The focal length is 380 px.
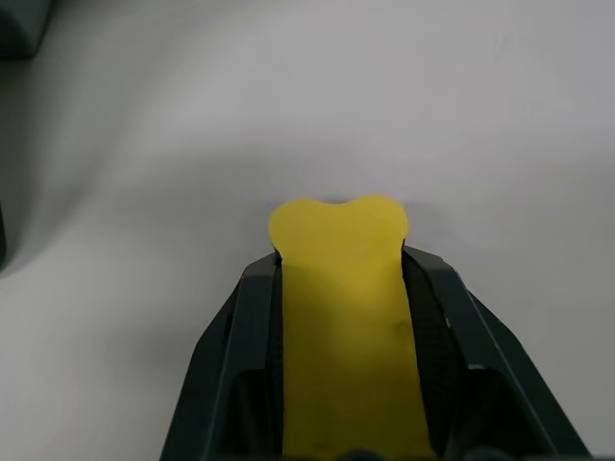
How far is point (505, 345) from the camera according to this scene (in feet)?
0.208

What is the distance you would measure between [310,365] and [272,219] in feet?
0.120

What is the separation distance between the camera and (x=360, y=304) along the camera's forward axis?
8.5cm

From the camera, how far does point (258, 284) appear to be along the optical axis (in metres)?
0.077

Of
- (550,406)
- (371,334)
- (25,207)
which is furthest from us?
(25,207)

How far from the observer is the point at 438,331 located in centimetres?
6.9

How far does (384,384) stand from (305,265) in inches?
1.23

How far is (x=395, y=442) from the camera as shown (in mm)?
74

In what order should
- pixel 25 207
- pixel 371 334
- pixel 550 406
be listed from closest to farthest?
pixel 550 406 → pixel 371 334 → pixel 25 207

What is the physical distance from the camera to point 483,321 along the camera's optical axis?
66mm

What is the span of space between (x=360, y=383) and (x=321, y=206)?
0.044 m

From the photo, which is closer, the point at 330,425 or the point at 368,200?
the point at 330,425

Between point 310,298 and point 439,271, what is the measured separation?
1.12 inches

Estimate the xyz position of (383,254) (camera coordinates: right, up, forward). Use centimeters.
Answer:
(1.9, -0.6, 9.1)

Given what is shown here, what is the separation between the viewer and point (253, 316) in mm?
68

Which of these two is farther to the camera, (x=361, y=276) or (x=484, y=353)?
(x=361, y=276)

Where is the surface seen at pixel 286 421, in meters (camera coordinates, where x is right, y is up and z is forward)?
(-0.003, -0.038, 0.076)

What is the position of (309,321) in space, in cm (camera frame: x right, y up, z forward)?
(0.2, -2.0, 8.4)

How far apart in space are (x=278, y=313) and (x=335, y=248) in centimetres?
2.3

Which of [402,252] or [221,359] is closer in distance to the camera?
[221,359]

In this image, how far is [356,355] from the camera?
8.1cm

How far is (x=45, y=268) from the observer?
10.6 cm
